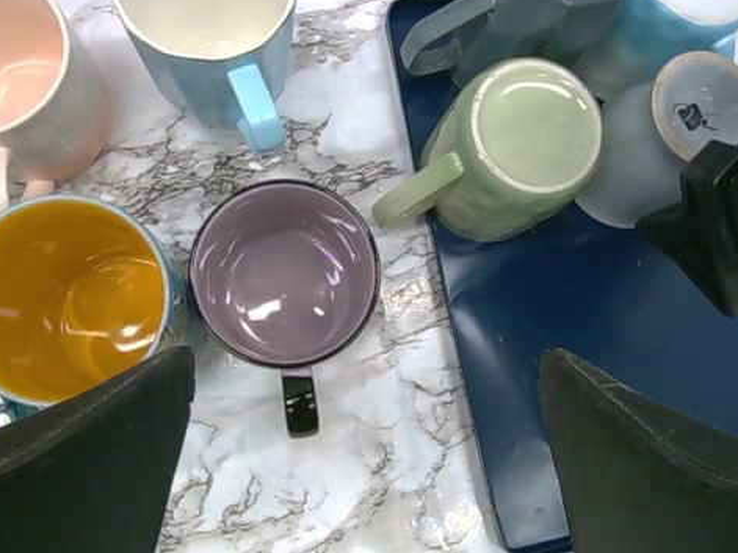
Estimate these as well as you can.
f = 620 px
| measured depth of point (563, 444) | 5.1 inches |
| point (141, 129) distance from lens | 14.8 inches |
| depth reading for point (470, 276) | 15.2 inches |
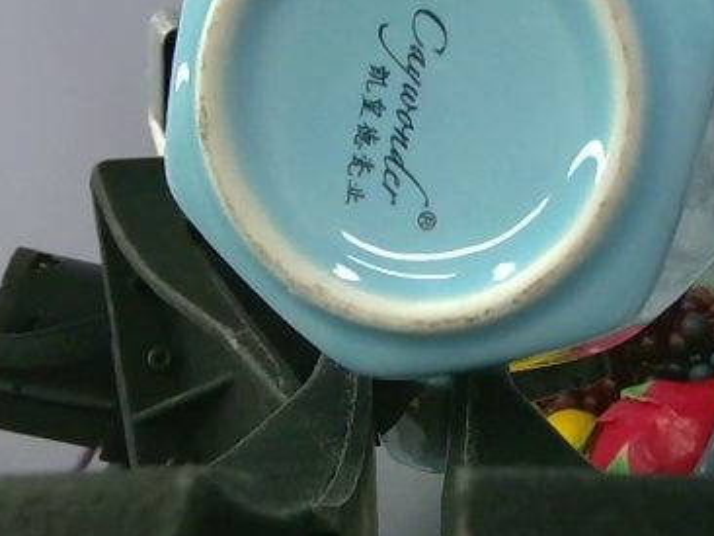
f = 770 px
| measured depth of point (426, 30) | 2.8 inches |
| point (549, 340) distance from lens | 3.0 inches |
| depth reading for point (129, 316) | 9.0 inches |
